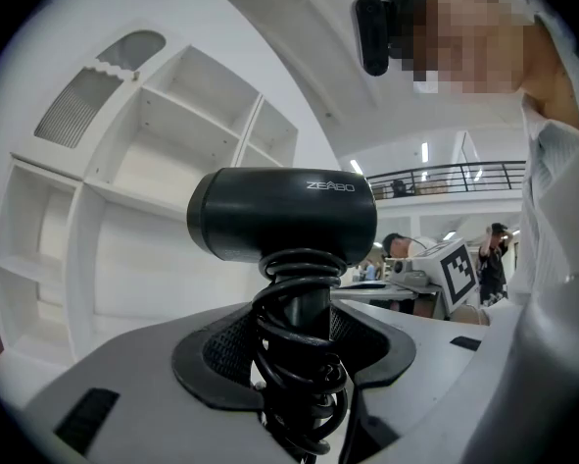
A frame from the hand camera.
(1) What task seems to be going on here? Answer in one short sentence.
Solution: The gripper seems to be picking up or holding a black hair dryer.
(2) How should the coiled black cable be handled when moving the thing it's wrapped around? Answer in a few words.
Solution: Gently, without pulling or snagging it
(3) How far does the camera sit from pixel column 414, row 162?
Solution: Maybe 348.8 centimeters.
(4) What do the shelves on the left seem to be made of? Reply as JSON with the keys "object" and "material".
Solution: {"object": "shelves", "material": "white-painted or laminated board"}
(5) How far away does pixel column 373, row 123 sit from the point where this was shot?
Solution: Maybe 322.3 centimeters.
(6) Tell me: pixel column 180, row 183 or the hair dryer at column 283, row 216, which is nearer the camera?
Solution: Looks like the hair dryer at column 283, row 216.
